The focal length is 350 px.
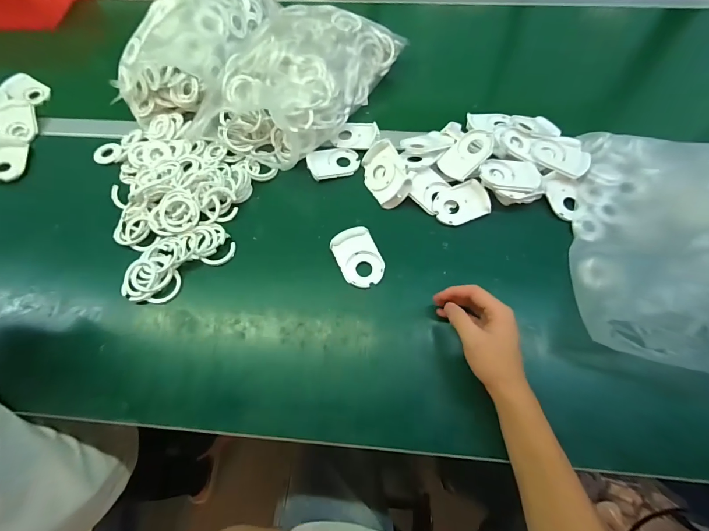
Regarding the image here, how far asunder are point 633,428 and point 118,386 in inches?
23.51

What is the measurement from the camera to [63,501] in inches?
16.63

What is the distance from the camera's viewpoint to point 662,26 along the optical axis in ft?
4.775

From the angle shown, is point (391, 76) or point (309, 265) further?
point (391, 76)

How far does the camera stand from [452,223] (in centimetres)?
50.8

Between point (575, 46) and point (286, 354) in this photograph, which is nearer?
point (286, 354)

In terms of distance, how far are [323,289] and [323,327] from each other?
0.172 ft

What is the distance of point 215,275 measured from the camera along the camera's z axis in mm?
492

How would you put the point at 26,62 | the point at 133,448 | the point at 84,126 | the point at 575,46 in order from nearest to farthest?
the point at 133,448 → the point at 84,126 → the point at 26,62 → the point at 575,46

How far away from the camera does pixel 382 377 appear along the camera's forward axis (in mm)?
421

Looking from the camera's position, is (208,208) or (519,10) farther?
(519,10)

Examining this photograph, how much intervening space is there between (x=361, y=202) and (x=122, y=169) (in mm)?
404

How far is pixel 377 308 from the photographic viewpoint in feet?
1.509

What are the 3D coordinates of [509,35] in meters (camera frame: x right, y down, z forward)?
(0.890, -1.325, 1.961)

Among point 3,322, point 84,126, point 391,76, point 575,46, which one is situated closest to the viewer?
point 3,322

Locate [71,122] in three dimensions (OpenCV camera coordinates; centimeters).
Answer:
(-56.8, -28.8, 70.2)

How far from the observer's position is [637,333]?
0.409m

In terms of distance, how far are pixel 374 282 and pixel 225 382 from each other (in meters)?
0.222

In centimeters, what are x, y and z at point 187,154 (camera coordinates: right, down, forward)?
(-27.7, -18.4, 57.8)

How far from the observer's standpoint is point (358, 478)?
528 mm

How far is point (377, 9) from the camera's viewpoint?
6.190 ft

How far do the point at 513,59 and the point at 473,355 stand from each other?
7.362 ft

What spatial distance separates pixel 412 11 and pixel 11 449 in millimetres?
2454
